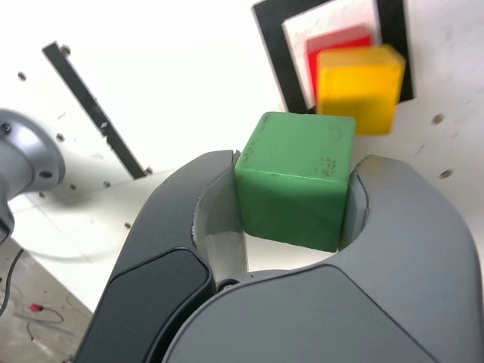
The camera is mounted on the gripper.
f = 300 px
**Question:** Which would the camera see as farther away: the green cube @ (x=297, y=178) or the yellow cube @ (x=359, y=88)?
**Answer:** I think the yellow cube.

**Question:** Report the point-to-point distance between the yellow cube @ (x=359, y=88) and the green cube @ (x=297, y=178). (Unit: m)
**Answer:** Roughly 0.084 m.

**Question:** Ignore everything else; how wide is the yellow cube @ (x=359, y=88) in m?
**Answer:** 0.042 m, roughly.

